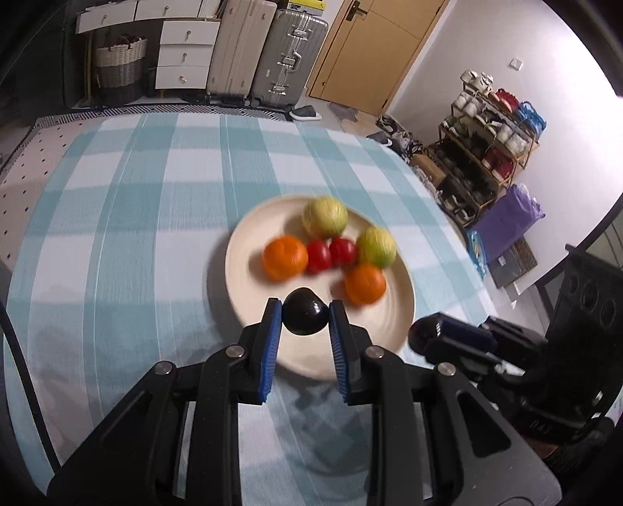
Query: If this photo were flipped horizontally, which side would the shoe rack at <487, 136> be on, left or right? Return JSON.
Result: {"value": "left"}
Query: If you ran np.flipud on the photo, which side would the shoe rack at <487, 136> appear on, right or left? Return JSON.
Result: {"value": "right"}
